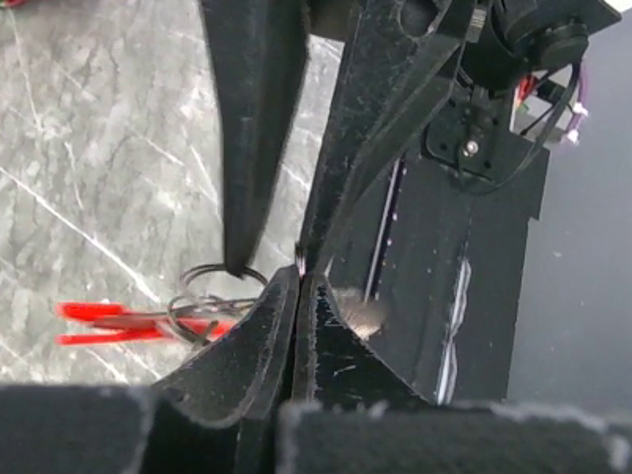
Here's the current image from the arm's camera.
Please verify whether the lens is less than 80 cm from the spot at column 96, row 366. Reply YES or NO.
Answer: YES.
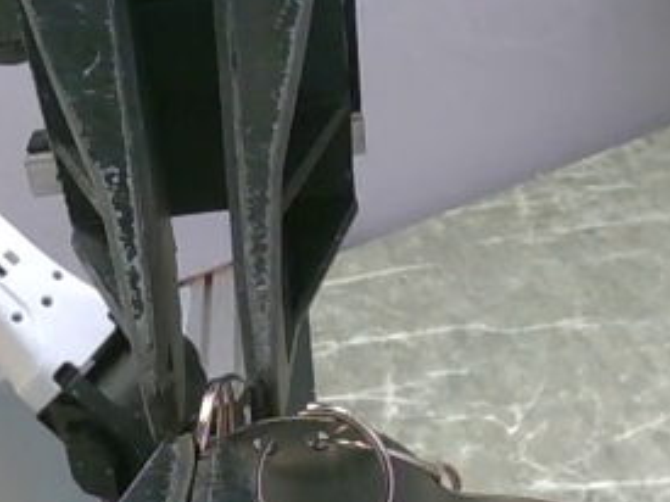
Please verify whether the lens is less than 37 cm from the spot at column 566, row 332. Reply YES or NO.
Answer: NO.
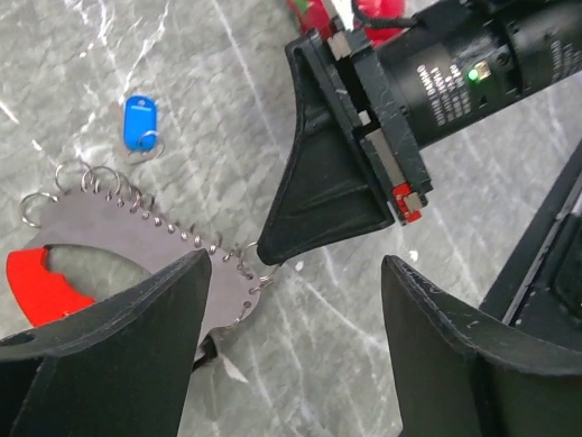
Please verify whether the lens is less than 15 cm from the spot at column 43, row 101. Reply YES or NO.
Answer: NO.
